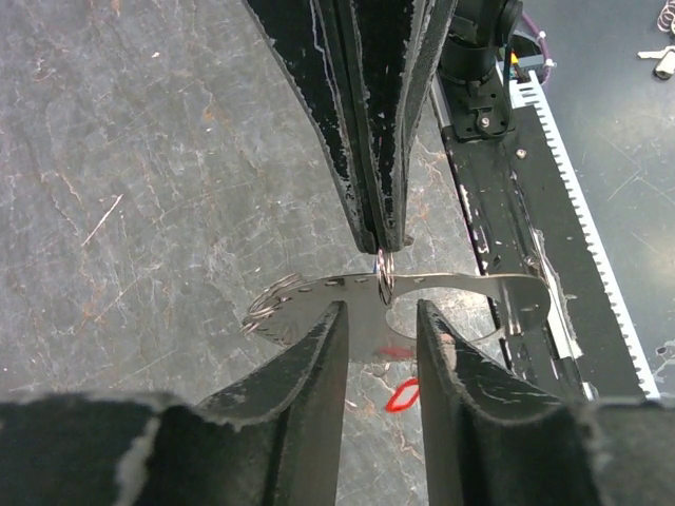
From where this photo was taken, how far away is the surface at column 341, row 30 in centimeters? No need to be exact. 8
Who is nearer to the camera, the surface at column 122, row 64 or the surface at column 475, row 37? surface at column 475, row 37
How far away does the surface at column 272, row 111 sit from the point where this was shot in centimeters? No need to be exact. 56
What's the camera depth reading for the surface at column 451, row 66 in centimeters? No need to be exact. 51
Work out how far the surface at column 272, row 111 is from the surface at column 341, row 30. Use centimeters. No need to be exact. 49
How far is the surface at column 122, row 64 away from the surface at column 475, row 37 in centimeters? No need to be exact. 44
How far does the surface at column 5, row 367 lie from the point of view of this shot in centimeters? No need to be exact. 48
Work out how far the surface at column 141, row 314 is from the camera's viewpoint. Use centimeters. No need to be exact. 49
